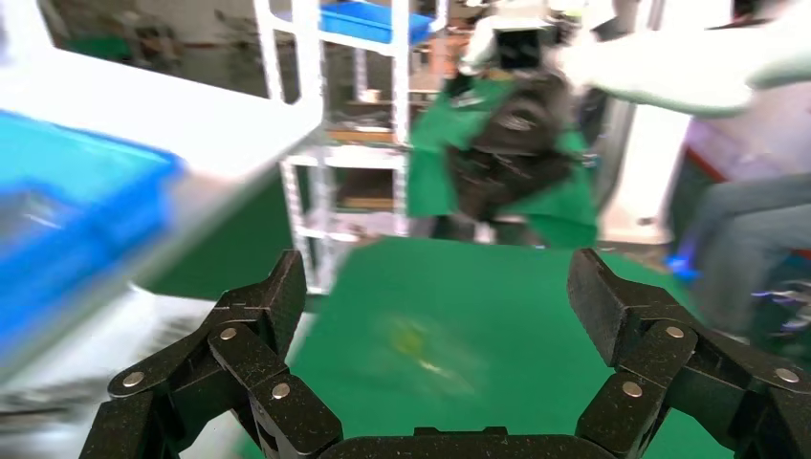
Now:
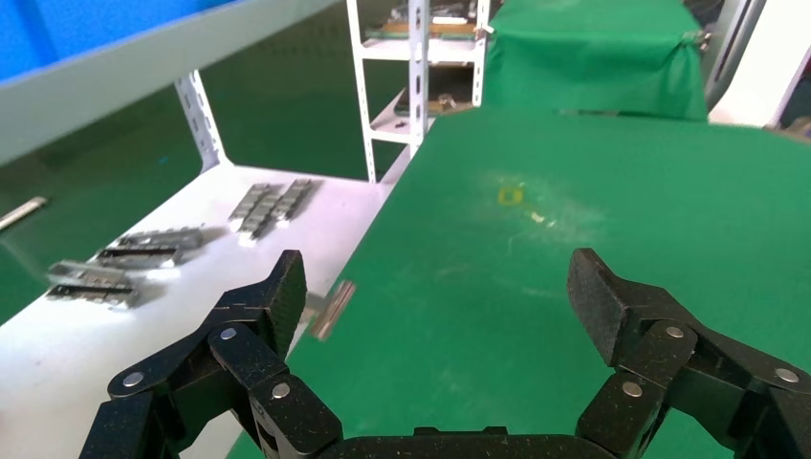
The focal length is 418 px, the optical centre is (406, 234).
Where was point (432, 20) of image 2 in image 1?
[356, 129]
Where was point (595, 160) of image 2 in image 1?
[491, 301]
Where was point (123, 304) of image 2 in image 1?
out of view
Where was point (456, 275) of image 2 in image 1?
hidden
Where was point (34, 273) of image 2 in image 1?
out of view
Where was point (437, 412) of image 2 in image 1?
out of view
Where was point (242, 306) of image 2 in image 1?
on the gripper
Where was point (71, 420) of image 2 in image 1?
out of view
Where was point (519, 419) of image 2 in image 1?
out of view
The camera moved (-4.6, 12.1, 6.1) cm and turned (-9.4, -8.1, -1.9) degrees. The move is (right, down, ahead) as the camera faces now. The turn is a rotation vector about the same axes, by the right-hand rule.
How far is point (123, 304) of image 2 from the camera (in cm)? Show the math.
Same point in image 1: out of view, so can't triangulate
Depth ≈ 59.0 cm
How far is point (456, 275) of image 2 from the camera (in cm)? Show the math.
Same point in image 1: hidden, so can't triangulate
Depth ≈ 46.7 cm
